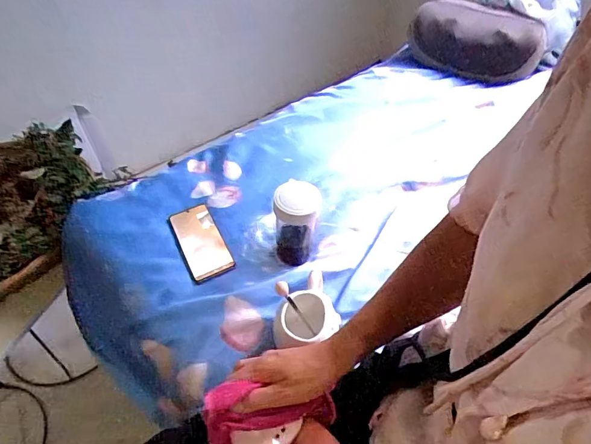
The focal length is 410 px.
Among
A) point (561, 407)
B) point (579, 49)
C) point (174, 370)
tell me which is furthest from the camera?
point (174, 370)

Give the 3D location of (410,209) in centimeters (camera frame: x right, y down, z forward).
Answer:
(21.7, -2.3, 77.1)

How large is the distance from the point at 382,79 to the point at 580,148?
3.030 ft

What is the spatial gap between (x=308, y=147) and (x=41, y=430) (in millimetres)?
944

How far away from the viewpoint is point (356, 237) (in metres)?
0.736

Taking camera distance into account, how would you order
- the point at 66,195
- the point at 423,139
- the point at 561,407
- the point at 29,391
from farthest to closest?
the point at 29,391 > the point at 423,139 > the point at 66,195 > the point at 561,407

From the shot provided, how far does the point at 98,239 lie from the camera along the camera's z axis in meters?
0.714

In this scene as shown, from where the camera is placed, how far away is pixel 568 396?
197 mm

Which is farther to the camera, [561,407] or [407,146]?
[407,146]

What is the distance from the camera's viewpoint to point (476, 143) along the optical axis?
926mm

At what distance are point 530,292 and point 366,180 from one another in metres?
0.621

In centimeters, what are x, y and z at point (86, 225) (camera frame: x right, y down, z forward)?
(-37.7, 0.6, 73.5)

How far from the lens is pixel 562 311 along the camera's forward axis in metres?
0.208

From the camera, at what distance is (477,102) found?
98.0cm

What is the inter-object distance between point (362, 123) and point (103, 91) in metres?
1.042

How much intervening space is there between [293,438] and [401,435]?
0.362 ft

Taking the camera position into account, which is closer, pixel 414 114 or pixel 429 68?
pixel 414 114

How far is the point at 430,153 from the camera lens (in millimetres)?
898

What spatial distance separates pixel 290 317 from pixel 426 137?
54.9cm

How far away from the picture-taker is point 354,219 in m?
0.754

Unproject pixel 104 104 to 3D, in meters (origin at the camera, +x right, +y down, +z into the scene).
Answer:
(-0.766, -0.473, 1.635)

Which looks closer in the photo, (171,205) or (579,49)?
(579,49)

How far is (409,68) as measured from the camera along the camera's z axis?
1097mm
